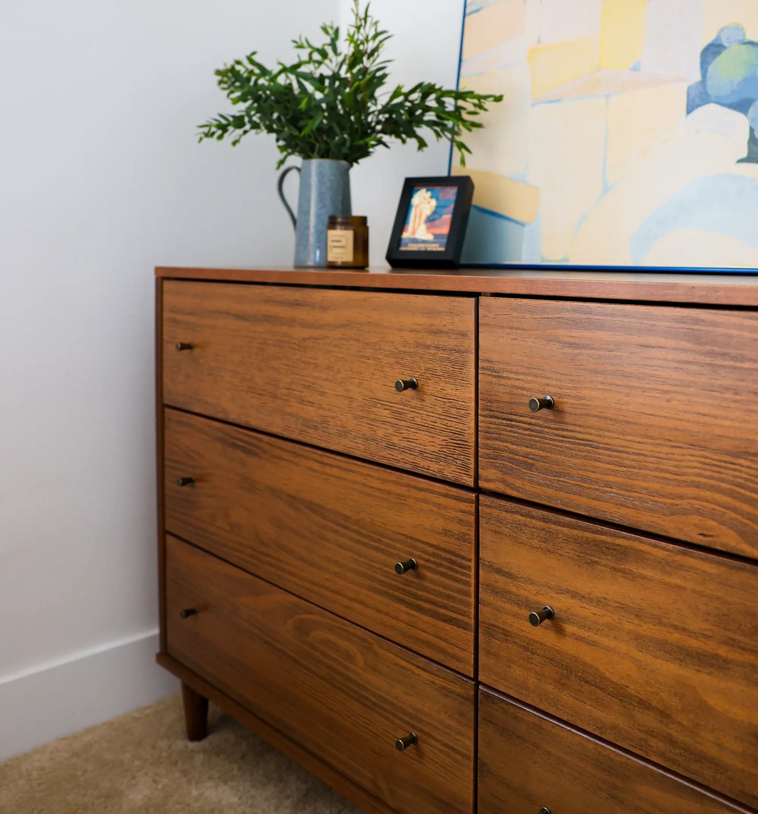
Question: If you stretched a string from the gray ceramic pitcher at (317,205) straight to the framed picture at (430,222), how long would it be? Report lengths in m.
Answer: 0.24

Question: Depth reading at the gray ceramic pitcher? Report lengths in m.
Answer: 2.33

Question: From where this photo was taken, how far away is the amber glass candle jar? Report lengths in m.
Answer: 2.22

